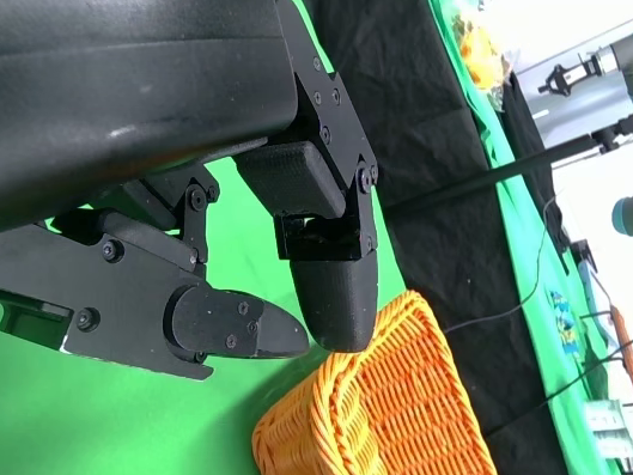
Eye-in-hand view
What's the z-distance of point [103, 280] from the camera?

Around 8.1 cm.

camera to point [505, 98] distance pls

Around 104.5 cm.

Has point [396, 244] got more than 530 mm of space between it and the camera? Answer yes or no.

Yes.

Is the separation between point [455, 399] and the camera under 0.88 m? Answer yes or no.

Yes.

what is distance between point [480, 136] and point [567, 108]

Around 85.6 cm.

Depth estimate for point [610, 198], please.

Around 169.4 cm.

